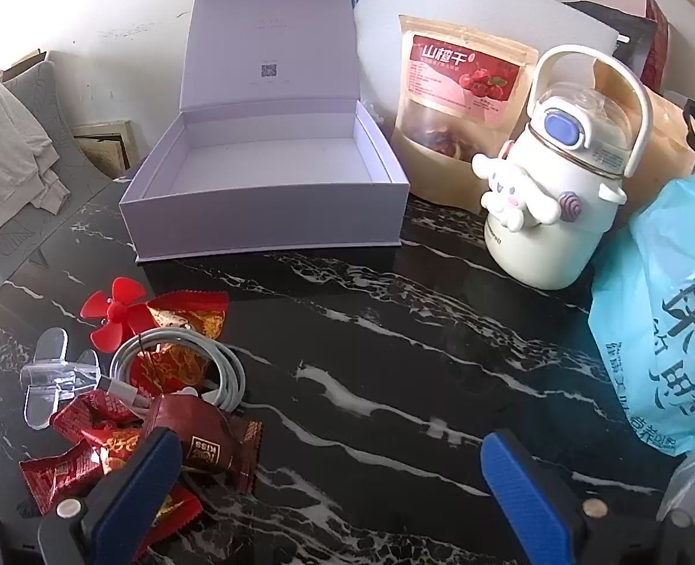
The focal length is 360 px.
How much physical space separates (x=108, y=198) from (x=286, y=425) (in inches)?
13.43

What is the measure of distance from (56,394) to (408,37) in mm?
418

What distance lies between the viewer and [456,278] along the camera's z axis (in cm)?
28.2

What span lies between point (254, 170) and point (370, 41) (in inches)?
9.39

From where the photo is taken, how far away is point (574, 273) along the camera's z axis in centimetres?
26.0

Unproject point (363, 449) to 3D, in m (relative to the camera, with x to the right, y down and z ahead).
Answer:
(0.009, 0.090, 0.181)

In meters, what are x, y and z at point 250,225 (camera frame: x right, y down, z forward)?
(-0.074, -0.045, 0.269)

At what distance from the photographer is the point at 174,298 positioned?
0.20 meters

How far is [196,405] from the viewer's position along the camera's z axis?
15.8cm

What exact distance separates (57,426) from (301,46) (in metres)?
0.48

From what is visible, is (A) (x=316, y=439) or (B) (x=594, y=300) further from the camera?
(B) (x=594, y=300)

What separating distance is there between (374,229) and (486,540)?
0.23 metres

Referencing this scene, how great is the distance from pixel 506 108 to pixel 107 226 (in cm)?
39.9

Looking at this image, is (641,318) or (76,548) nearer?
(76,548)

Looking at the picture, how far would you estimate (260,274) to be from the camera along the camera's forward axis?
0.27m

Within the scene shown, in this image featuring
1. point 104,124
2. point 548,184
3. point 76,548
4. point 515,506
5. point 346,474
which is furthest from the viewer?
point 104,124

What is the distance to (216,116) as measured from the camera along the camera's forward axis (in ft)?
1.31

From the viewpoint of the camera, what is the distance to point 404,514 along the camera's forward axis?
0.511ft

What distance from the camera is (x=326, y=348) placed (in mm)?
226

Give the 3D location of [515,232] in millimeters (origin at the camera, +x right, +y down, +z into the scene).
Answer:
(121, -39, 240)

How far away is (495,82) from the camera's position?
267mm

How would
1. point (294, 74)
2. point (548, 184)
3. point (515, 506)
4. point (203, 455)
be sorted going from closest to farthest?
point (515, 506)
point (203, 455)
point (548, 184)
point (294, 74)

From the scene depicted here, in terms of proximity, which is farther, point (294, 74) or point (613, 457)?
point (294, 74)
